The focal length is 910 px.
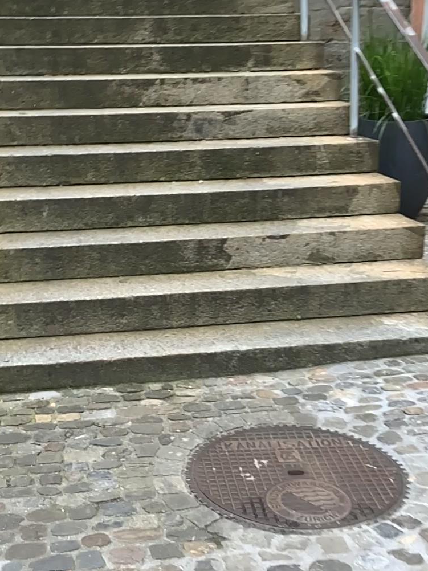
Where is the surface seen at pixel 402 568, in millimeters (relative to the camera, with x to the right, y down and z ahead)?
(511, 772, 2502)

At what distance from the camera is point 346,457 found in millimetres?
3133

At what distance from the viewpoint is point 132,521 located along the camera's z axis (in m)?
2.73

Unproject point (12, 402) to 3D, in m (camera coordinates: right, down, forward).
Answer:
(-0.78, 0.45, 3.49)

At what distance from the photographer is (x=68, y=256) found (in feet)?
14.0

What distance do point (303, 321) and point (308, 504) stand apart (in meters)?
1.33

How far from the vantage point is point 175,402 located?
355cm

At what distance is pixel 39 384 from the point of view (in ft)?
11.9

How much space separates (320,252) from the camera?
4.49 m

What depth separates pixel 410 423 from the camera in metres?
3.38

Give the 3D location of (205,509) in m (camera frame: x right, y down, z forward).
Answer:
(-0.03, 0.70, 2.82)

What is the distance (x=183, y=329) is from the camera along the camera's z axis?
12.9 feet

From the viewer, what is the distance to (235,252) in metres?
4.42
